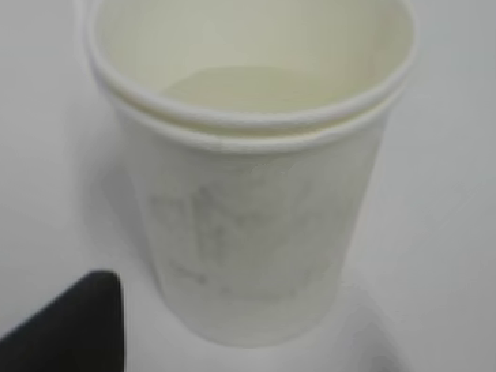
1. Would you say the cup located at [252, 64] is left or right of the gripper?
left
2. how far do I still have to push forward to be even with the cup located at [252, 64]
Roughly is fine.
about 8 cm
